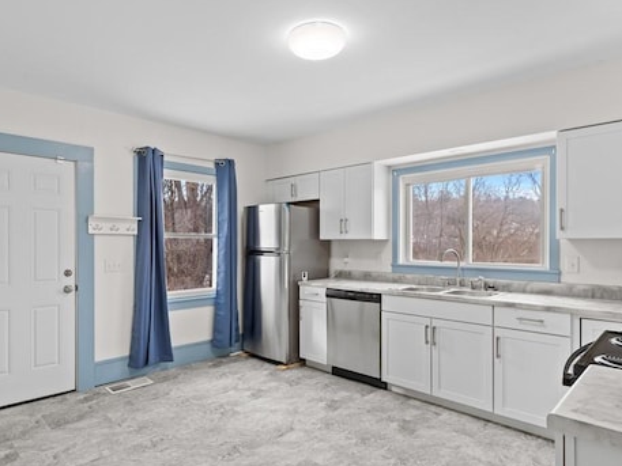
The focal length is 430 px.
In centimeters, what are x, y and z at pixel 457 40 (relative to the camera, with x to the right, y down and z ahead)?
(87, -115, 270)

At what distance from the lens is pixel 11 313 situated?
3.23m

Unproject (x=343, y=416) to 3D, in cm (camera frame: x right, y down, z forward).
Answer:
(23, 136, 315)

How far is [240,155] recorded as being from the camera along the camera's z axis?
5.05 m

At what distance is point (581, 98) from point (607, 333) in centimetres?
181

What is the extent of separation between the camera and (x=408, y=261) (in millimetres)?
4386

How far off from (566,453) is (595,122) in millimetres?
2766

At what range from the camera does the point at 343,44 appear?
260 cm

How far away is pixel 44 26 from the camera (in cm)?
237

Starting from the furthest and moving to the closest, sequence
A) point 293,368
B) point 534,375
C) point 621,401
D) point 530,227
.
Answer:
point 293,368 → point 530,227 → point 534,375 → point 621,401

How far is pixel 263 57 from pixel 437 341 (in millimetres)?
2433

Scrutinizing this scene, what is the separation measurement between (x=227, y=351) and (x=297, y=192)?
197 cm

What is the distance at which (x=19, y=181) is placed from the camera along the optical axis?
3.30 meters

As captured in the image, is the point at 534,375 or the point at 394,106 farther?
the point at 394,106

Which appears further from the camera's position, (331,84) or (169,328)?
(169,328)

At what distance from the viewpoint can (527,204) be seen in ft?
12.1

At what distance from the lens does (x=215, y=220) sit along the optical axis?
4.77 m

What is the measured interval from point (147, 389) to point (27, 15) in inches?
114

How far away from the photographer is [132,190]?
13.2 feet

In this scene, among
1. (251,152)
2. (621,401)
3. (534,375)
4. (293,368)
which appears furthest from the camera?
(251,152)

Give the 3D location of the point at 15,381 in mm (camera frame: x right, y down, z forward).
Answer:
(-2346, 1177, 3224)

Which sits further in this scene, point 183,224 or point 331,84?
point 183,224

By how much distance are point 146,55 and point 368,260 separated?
9.47 feet
